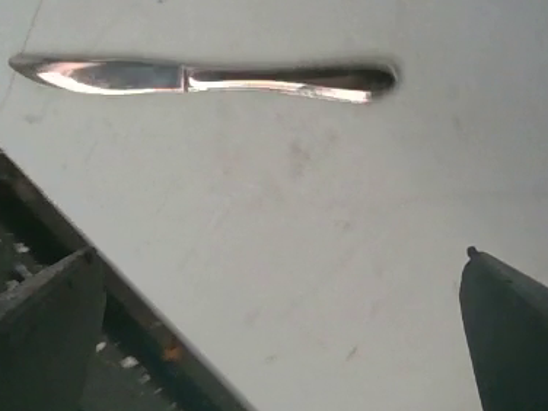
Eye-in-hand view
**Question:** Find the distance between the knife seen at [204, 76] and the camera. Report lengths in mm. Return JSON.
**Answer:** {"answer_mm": 298}

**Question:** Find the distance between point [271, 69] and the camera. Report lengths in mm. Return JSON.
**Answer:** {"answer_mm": 291}

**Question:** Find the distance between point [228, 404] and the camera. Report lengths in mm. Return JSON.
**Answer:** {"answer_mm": 319}

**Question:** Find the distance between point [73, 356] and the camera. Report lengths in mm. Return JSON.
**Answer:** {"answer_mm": 130}

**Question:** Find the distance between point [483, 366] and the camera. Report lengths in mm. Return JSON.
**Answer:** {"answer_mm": 134}

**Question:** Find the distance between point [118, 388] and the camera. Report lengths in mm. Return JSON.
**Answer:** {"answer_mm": 325}

